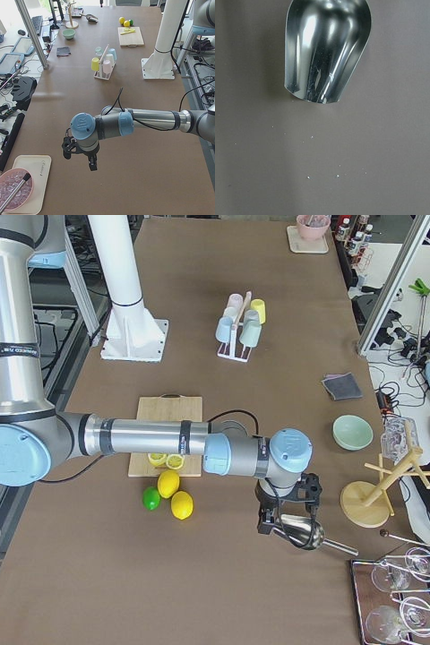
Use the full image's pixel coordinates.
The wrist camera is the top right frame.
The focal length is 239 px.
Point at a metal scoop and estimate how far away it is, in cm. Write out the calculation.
Pixel: (325, 44)
Opposite edges: (285, 34), (369, 35)
Size in the image = √((369 − 285)² + (35 − 34)²) = 84 px
Physical size ≈ 9.8 cm
Depth = focal length × physical size ÷ size in the image = 239 × 9.8 ÷ 84 = 27.9 cm
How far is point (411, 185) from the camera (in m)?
0.32
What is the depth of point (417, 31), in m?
0.31
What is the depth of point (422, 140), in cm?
31.7
